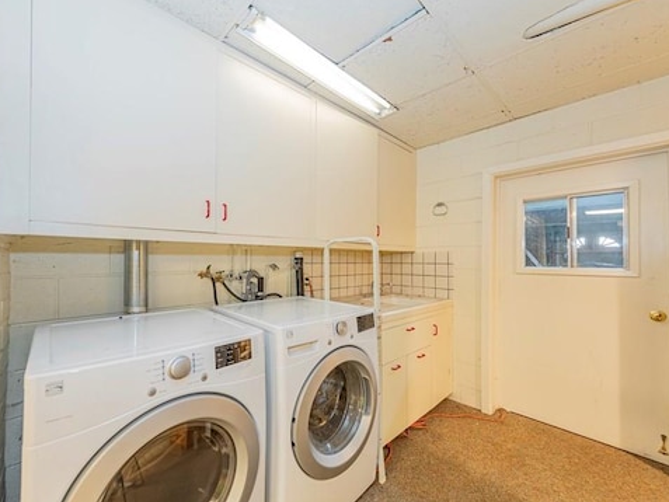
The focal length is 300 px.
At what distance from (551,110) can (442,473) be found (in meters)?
2.46

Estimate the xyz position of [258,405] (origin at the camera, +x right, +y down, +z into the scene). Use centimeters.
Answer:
(-29, 56, 105)

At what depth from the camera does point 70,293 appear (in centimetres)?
122

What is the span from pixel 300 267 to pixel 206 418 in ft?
4.34

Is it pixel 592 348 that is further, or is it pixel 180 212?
pixel 592 348

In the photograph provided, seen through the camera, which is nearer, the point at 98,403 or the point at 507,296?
the point at 98,403

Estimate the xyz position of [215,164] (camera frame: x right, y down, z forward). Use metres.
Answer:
(-0.60, -0.42, 1.40)

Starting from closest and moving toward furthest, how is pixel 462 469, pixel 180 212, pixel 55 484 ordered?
pixel 55 484, pixel 180 212, pixel 462 469

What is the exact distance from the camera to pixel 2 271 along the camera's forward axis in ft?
3.15

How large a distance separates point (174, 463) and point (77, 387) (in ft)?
1.54

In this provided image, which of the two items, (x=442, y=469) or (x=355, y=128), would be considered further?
(x=355, y=128)

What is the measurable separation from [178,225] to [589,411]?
2.83m

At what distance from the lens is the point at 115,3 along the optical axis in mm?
1091

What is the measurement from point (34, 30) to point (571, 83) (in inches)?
104

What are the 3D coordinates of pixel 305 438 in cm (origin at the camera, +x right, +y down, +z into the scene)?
(-14, 77, 120)

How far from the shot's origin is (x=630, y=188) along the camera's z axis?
2.09 metres

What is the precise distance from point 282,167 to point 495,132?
1.79 metres

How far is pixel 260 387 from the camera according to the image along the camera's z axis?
1054mm

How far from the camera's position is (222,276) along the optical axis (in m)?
1.74

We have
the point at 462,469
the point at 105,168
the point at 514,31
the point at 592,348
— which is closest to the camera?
the point at 105,168

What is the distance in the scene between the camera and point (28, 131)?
903mm

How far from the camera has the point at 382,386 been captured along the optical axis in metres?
1.80

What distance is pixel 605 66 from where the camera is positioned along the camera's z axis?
1.81 metres
